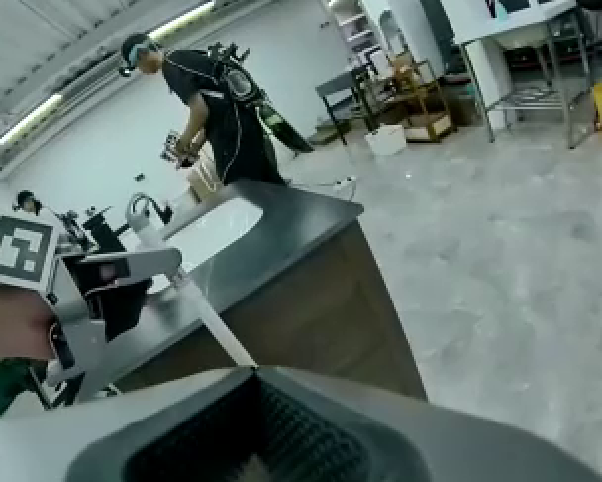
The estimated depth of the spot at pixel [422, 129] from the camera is 8.0 feet.
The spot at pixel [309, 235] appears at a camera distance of 1.4 feet.
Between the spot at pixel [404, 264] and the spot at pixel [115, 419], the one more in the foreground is the spot at pixel [115, 419].
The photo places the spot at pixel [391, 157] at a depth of 8.6 feet.
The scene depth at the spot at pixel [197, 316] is 1.2 feet.
